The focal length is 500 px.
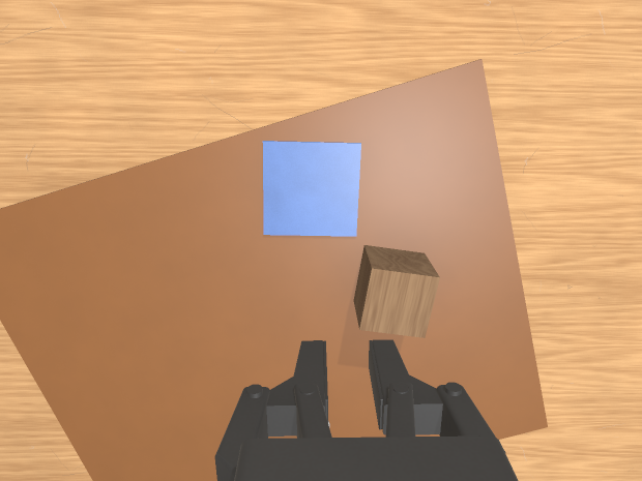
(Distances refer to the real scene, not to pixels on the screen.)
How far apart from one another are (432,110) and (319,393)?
0.243 metres

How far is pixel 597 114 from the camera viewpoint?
0.340 metres

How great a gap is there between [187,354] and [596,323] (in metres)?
0.320

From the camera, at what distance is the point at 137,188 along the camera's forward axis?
0.345 metres

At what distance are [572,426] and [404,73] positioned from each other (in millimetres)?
325

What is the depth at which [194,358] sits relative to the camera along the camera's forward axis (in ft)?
1.280

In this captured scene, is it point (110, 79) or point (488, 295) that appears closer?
point (110, 79)

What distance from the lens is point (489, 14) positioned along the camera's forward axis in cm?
31.7

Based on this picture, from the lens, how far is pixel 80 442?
1.356ft

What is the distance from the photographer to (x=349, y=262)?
0.367 meters

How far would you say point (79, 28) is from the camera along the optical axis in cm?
31.3

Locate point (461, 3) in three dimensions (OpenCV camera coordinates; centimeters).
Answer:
(8.8, -14.9, 31.5)

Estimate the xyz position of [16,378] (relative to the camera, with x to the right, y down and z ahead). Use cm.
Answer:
(-24.2, 10.9, 39.5)

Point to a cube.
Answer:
[395, 292]

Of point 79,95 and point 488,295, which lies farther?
point 488,295

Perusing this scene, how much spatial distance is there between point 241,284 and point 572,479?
34.0 cm

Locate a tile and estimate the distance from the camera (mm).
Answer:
(311, 187), 346 mm

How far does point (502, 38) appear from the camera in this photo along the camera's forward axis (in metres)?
0.322
